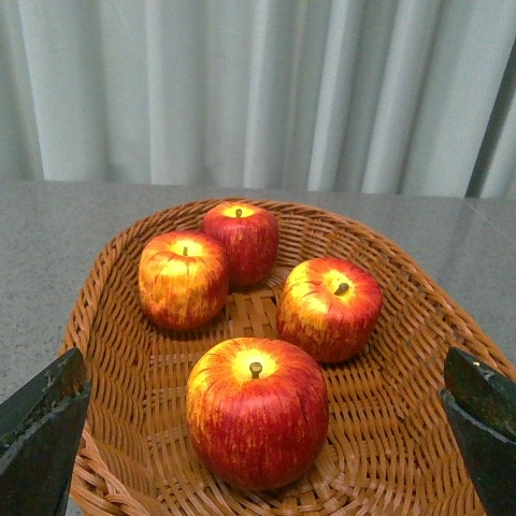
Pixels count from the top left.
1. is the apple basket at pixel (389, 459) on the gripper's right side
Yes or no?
yes
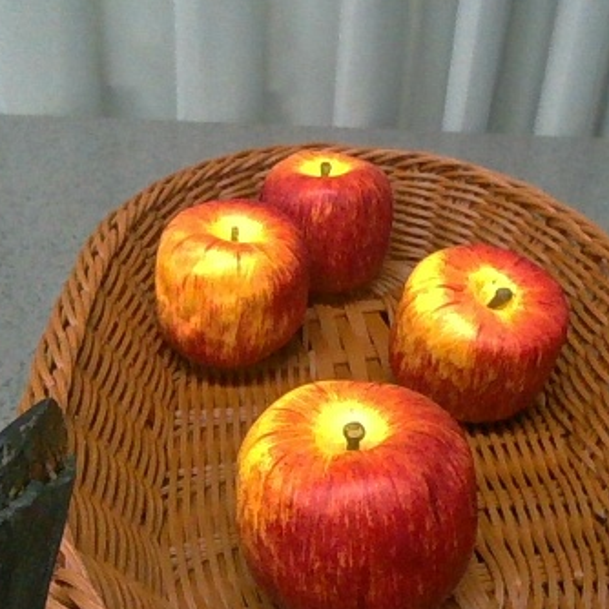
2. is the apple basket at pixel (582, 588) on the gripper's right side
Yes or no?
yes
